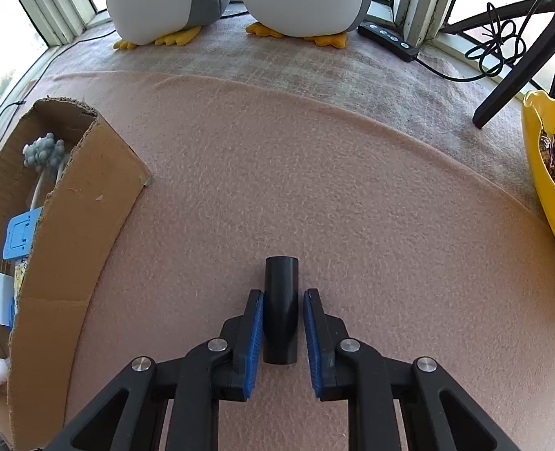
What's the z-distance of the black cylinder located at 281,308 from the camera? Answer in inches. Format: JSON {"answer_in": 4.3}
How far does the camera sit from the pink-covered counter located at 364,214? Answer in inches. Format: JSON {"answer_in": 5.5}
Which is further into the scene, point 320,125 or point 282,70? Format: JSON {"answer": "point 282,70"}
